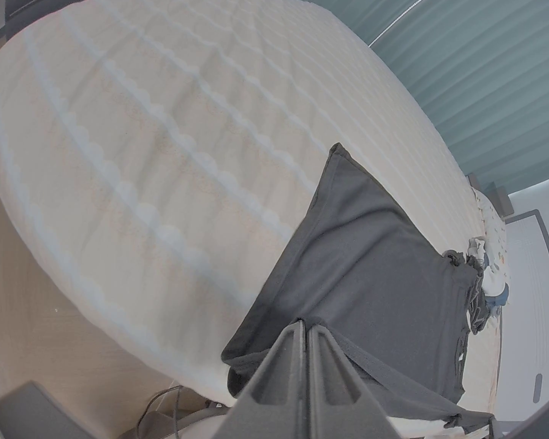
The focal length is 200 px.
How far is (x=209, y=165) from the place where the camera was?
194 millimetres

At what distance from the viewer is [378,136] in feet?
1.317

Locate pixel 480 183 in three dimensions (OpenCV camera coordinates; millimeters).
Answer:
(1824, -350, 1178)

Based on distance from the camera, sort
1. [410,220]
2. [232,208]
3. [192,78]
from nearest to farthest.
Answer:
[232,208], [192,78], [410,220]

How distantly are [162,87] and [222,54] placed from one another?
13.0cm

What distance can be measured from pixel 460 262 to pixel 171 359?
2.117ft

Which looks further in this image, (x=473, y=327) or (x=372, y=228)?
(x=473, y=327)

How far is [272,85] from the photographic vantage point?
0.920 feet

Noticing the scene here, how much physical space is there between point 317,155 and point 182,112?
0.596 ft

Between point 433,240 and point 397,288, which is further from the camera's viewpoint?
point 433,240

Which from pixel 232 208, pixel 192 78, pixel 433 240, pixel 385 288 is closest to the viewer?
pixel 232 208

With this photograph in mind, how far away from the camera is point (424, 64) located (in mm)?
895

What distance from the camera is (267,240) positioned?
0.195 meters

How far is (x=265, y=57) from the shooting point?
0.300m

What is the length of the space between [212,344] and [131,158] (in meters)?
0.174

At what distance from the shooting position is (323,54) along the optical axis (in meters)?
0.434

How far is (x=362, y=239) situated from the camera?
0.812ft

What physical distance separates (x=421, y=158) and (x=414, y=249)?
409mm

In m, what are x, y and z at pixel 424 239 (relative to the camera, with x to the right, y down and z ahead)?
(0.316, 0.041, 0.341)

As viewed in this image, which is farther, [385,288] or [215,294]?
[385,288]

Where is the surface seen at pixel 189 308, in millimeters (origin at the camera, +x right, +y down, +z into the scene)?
(-70, 70, 146)

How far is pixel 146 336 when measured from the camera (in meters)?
0.127

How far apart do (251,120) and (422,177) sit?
0.511m
